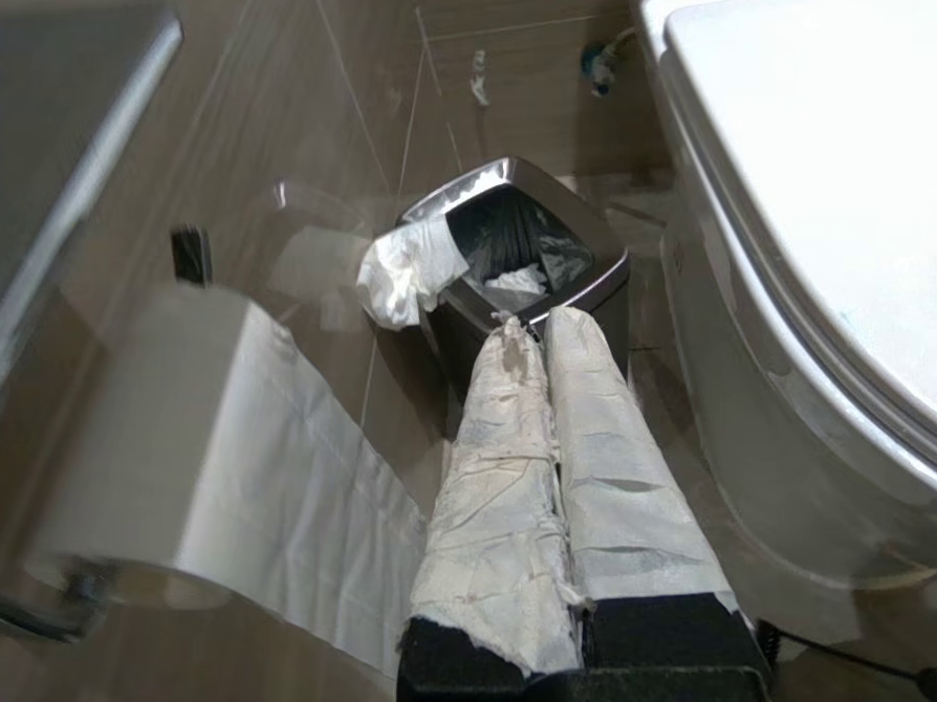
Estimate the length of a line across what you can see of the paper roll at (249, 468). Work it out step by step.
Physical span ≈ 11.0 cm
Edge pixels: (213, 605), (287, 331)
Span in the image = √((287 - 213)² + (605 - 331)²) = 284 px
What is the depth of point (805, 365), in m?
0.432
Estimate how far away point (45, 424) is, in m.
0.289
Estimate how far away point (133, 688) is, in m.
0.325
